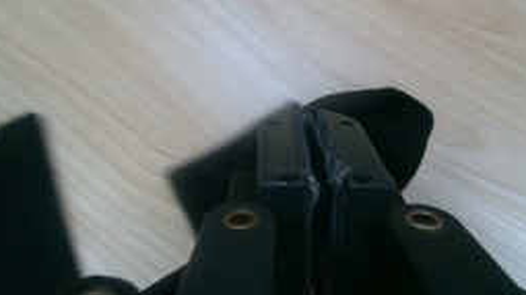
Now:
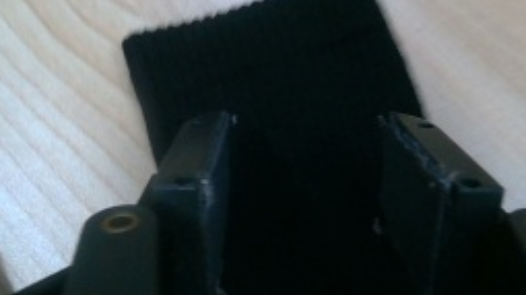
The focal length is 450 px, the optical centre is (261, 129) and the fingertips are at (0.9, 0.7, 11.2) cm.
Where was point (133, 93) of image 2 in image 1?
[181, 206]
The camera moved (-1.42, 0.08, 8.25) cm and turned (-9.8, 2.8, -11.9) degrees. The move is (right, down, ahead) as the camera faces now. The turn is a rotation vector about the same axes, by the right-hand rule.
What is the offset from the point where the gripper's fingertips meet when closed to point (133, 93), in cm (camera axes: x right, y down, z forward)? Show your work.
Match in image 1: (181, 206)
Lens distortion: small
Corrected for the turn = (181, 206) rotated by (9.8, -2.8, 11.9) degrees = (153, 109)
Shift in x = 153 - 133 = 20 px
Pixels from centre = 153 - 261 = -108 px
Depth = (focal length · move right - pixels from centre · move ahead) / shift = (450 · (-1.42) - (-108) · 8.25) / 20 = (-639 - (-891)) / 20 = 252 / 20 = 12.6 cm
Right of the camera = (x - centre x) · depth / focal length = (133 - 261) · 12.6 / 450 = -3.6 cm
Down from the camera = (y - centre y) · depth / focal length = (93 - 129) · 12.6 / 450 = -1.0 cm
Offset = (right, down, depth) - fingertips = (-3.6, -1.0, 12.6) - (0.9, 0.7, 11.2) = (-4.5, -1.7, 1.4) cm
Is that point where the fingertips would close? no
